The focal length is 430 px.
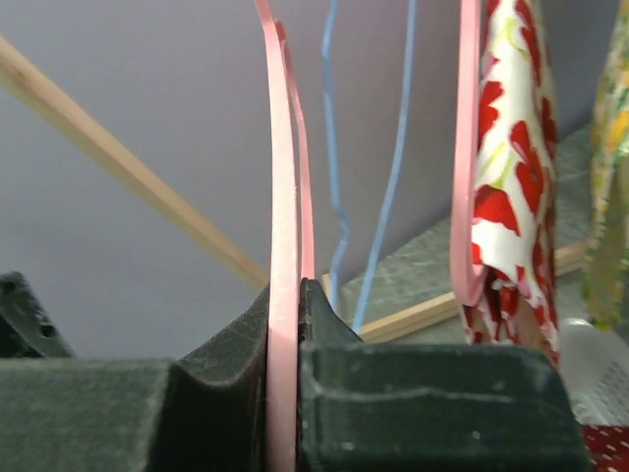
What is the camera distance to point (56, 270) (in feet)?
1.769

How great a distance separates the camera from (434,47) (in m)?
0.511

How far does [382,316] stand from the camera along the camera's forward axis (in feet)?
2.099

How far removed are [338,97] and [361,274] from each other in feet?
1.008

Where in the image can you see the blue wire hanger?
(336, 176)

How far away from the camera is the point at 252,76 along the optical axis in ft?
1.520

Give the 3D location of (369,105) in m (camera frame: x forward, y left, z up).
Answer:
(0.533, -0.068, 0.163)

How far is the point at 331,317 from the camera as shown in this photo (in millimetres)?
104

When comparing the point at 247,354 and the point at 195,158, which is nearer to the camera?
the point at 247,354

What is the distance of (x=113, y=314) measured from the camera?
61.7 cm

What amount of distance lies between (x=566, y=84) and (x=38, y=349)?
0.709 meters

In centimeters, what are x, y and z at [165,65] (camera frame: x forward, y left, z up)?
(43.0, 15.1, 17.3)

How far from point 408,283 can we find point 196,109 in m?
0.391

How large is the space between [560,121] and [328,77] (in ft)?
1.331

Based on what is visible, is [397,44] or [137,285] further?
[137,285]

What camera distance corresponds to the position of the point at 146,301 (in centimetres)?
62.4

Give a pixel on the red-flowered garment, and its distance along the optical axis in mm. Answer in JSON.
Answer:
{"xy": [510, 166], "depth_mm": 250}

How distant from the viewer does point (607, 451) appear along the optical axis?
0.342 metres

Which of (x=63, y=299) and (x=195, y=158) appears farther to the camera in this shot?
(x=63, y=299)
